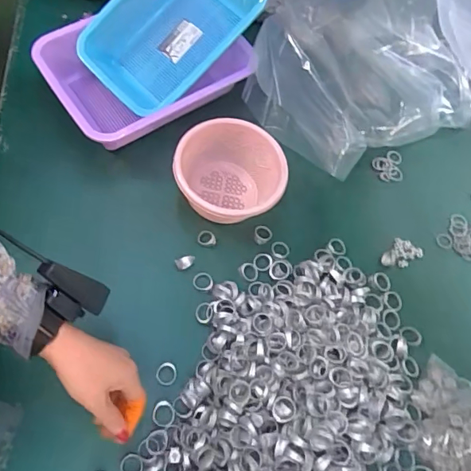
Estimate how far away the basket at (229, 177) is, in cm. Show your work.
Opposite edges: (172, 170), (288, 170)
Physical size ≈ 16.2 cm
Size in pixels = 288 - 172 = 116 px
Focal length ≈ 470 px
Depth = focal length * physical size / size in pixels = 470 * 16.2 / 116 = 65.6 cm
